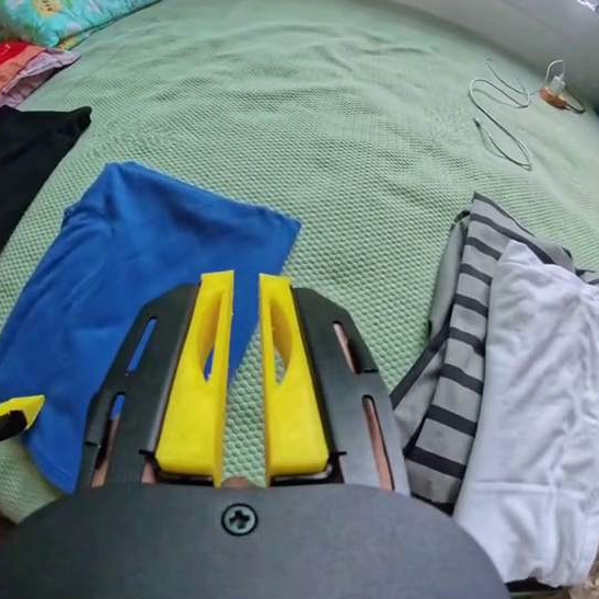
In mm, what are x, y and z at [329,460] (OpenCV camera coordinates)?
(8, 36, 65)

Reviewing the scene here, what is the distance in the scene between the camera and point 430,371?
252 mm

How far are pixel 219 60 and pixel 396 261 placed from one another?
1.546 feet

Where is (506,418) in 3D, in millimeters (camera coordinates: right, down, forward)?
(175, 98, 216)

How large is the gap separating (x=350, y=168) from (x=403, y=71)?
40.3 cm

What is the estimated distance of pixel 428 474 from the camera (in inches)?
8.35

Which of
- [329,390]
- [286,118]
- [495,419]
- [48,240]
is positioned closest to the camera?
[329,390]

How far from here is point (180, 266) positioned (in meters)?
0.271

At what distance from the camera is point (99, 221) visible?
10.67 inches

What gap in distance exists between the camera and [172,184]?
0.987 feet

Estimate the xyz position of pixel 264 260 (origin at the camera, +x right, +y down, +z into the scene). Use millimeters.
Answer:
(-33, -38, 292)

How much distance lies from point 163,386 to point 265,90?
0.478m

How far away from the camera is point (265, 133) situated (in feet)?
1.197

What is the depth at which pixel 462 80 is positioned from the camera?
574mm

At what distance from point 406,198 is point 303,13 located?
2.257 ft

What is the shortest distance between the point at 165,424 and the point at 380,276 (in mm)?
278

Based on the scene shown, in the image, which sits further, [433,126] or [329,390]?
[433,126]

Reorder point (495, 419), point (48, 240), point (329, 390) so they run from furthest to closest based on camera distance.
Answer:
1. point (48, 240)
2. point (495, 419)
3. point (329, 390)

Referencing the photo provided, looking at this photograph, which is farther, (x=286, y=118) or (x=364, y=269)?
(x=286, y=118)

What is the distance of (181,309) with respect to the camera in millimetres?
92

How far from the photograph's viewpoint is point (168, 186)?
29.8 centimetres

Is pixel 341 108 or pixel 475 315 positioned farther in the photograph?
pixel 341 108

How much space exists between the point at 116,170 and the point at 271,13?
672 mm
